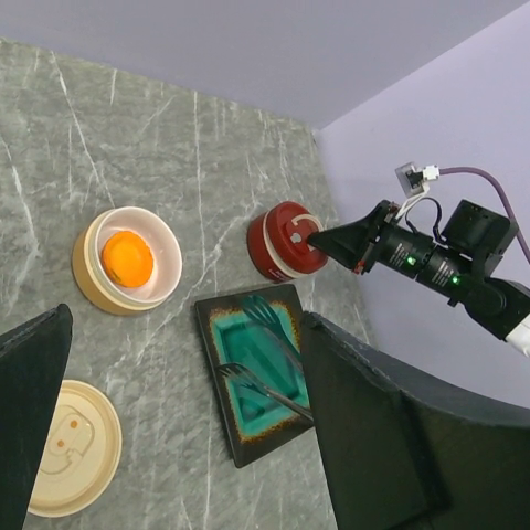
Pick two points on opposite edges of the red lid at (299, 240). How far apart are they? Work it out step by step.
True size ~ 11.2 cm
Opposite edges: (277, 205), (318, 268)
Size in pixels = sqrt((318 - 277)**2 + (268 - 205)**2) = 75 px
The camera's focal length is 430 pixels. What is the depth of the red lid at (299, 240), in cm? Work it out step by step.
Depth = focal length * true size / size in pixels = 430 * 11.2 / 75 = 64.2 cm
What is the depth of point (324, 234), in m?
0.626
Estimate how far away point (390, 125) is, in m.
0.847
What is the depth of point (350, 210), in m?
0.920
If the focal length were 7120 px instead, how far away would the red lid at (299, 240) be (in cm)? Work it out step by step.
Depth = focal length * true size / size in pixels = 7120 * 11.2 / 75 = 1063.3 cm
